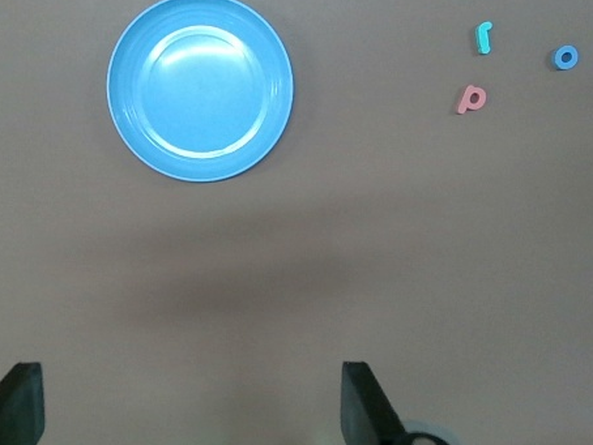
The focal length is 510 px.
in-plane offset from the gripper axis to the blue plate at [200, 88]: left by 1.9 centimeters and up by 13.0 centimeters
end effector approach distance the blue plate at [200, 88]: 40.4 centimeters
